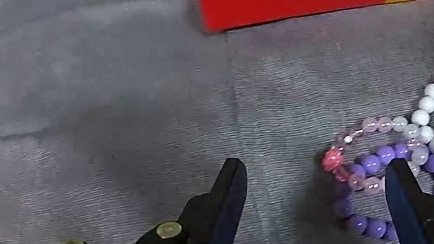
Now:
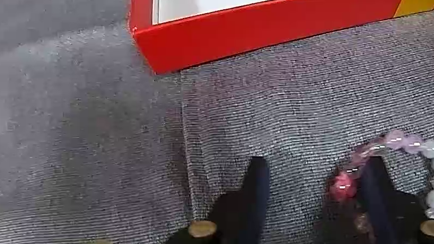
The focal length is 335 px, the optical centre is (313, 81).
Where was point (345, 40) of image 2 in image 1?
[350, 17]
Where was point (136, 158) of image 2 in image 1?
[192, 86]
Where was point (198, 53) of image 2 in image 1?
[244, 17]
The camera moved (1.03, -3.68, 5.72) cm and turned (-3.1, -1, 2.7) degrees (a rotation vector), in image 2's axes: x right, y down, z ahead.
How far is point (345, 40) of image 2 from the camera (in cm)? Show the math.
Match in image 1: (350, 17)
Lens distortion: small
Without the rotation = (350, 17) rotated by (3.1, 1, -2.7) degrees = (353, -4)
Shift in y = -4 − 40 = -44 px
Pixels from centre = -4 − 81 = -85 px
Depth = (focal length × move down − pixels from centre × move ahead) ÷ shift = (335 × (-3.68) − (-85) × 5.72) ÷ (-44) = (-1232.8 − (-486.2)) ÷ (-44) = -746.6 ÷ (-44) = 17.0 cm
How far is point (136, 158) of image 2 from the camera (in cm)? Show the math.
Match in image 1: (192, 86)
Lens distortion: too large to triangulate
Depth by eye ≈ 12.8 cm
